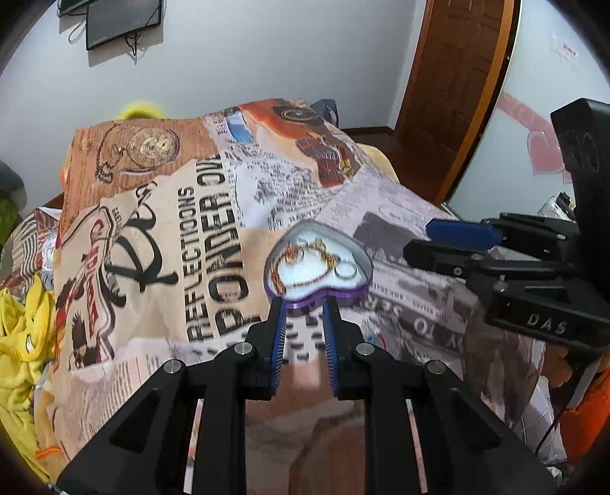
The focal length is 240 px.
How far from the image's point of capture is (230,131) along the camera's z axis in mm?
574

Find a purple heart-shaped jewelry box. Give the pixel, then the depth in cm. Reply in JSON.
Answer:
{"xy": [318, 267], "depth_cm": 22.3}

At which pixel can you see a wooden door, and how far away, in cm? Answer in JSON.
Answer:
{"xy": [450, 87], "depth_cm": 123.3}

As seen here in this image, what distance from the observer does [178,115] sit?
3.331ft

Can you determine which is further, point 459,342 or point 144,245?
point 144,245

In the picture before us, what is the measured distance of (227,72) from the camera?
3.217 ft

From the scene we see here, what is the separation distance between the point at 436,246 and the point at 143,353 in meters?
0.219

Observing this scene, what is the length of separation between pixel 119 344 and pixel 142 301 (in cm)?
5.0

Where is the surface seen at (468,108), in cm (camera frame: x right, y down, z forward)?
(119.3, -100.8, 118.7)

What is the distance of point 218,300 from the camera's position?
0.203 metres

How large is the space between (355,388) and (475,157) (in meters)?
1.288

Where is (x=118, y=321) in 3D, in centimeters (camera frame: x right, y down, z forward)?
(-17.9, 7.2, 16.2)

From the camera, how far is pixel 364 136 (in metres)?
1.898

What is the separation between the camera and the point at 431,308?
210mm

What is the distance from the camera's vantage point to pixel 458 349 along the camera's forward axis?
6.90 inches

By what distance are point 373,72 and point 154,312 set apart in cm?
202.0

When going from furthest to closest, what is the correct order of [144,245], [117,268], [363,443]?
[144,245] > [117,268] > [363,443]

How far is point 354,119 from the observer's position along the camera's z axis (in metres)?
1.727

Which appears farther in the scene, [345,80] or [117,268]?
[345,80]
